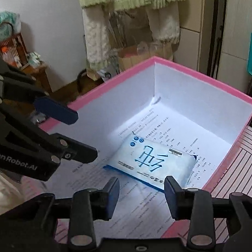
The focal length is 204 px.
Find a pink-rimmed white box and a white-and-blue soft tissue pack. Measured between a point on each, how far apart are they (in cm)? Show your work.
Pink-rimmed white box: pixel (199, 75), depth ≈ 30.4 cm
White-and-blue soft tissue pack: pixel (152, 163), depth ≈ 30.3 cm
Difference in the image plane ≈ 15.5 cm
Depth difference = 30.4 - 30.3 = 0.1 cm
Straight-line distance = sqrt(difference in the image plane^2 + depth difference^2) = sqrt(15.5^2 + 0.1^2) = 15.5 cm
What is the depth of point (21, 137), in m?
0.11
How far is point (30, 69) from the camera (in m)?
0.89
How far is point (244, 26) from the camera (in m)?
0.74
